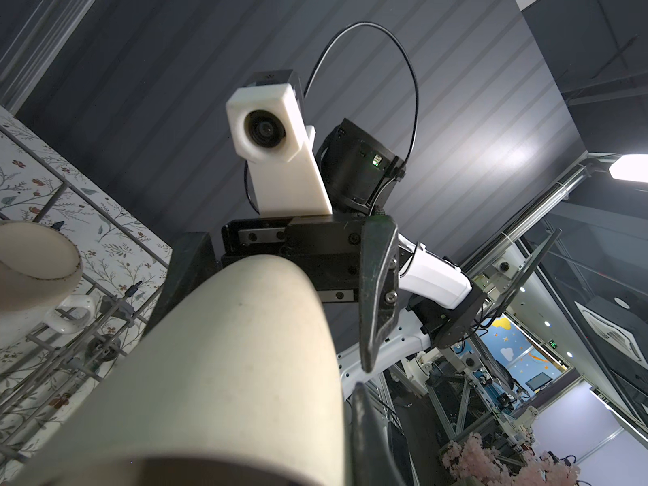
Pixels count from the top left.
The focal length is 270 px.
<question>For this image, determine the depth of point column 302, row 369. Round it.</question>
<answer>about 7 centimeters</answer>
<question>nearer the camera? point column 205, row 334 or point column 282, row 105</question>
<answer>point column 205, row 334</answer>
<question>What's the camera depth reading for point column 43, row 61? Round it.</question>
<answer>about 59 centimeters</answer>
